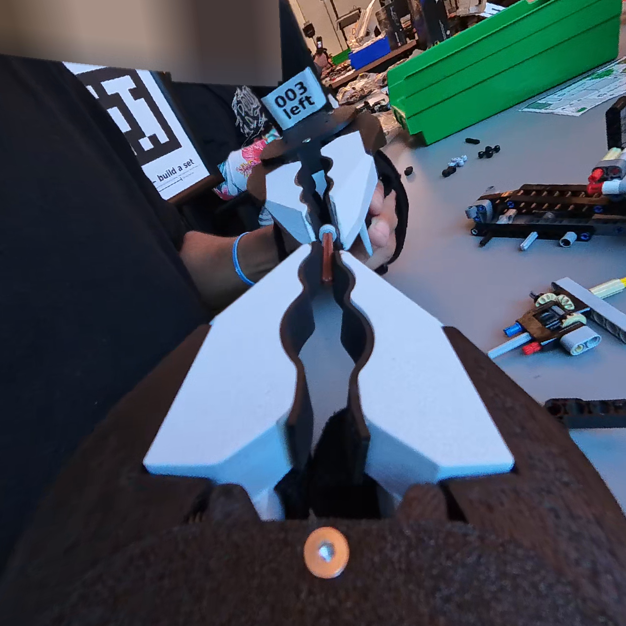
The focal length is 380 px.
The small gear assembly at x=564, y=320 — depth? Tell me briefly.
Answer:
18.3 centimetres, roughly.
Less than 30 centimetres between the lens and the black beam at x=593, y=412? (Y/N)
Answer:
Y
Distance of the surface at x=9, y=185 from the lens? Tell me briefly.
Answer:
Roughly 22.5 centimetres from the viewpoint.
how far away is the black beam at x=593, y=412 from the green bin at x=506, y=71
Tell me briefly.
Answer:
Around 51.5 centimetres.
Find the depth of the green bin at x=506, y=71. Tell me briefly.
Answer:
Around 47.4 centimetres.
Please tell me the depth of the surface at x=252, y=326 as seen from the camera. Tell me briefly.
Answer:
Estimated at 9.6 centimetres.
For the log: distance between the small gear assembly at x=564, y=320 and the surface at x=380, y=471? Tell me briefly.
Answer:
Roughly 16.1 centimetres.
